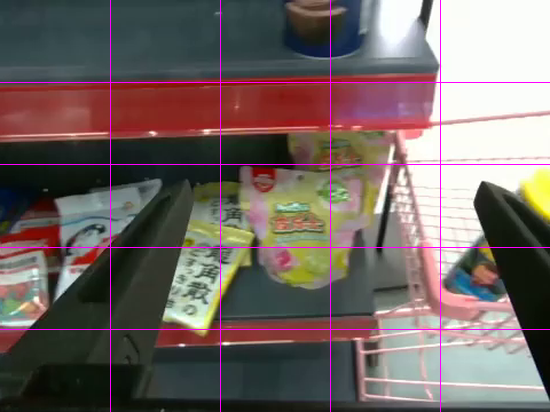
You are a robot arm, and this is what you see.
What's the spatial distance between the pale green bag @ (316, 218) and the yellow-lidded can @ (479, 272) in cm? around 21.6 cm
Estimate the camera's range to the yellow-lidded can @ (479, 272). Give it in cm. around 41.0 cm
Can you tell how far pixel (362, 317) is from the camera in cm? around 58.4 cm
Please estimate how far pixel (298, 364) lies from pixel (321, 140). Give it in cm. around 56.7 cm
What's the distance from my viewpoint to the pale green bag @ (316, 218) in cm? around 52.8 cm
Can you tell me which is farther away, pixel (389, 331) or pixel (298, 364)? pixel (389, 331)
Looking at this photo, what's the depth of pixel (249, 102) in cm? around 27.9 cm
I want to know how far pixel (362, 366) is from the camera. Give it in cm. around 88.5 cm
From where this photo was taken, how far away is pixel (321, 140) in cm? around 61.7 cm
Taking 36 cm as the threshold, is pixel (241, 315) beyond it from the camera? yep
